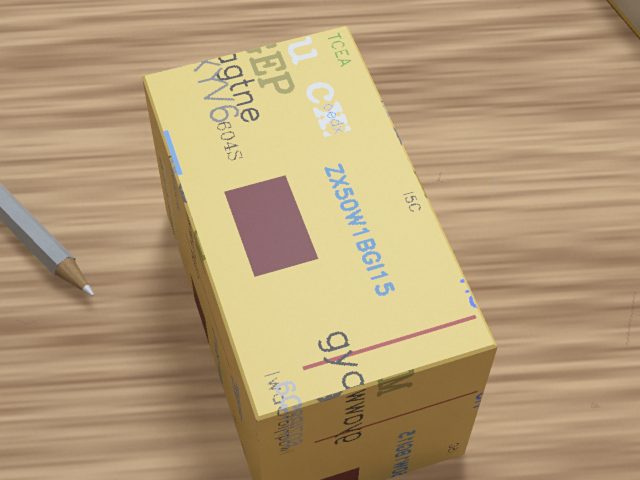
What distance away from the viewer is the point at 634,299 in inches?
15.40

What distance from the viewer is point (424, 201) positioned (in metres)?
0.321

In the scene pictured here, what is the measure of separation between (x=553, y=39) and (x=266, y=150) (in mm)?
170

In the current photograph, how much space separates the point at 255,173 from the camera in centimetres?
32.6

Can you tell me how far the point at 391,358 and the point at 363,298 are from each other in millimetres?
19

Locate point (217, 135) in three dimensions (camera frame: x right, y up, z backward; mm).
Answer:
(-29, 30, -333)

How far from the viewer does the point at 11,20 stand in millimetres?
455

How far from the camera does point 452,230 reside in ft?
1.329

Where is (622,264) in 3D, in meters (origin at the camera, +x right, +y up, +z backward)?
(0.104, -0.008, -0.398)

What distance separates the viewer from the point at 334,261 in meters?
0.311

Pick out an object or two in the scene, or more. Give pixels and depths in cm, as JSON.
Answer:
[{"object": "box", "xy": [317, 264], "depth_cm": 31.0}]

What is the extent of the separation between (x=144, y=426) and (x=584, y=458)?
0.137 metres

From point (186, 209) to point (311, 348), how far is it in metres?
0.055

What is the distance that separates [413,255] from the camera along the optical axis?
12.28 inches

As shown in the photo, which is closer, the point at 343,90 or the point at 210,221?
the point at 210,221

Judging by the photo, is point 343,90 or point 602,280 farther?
point 602,280

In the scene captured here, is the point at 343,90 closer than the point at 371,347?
No

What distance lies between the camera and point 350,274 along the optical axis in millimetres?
309
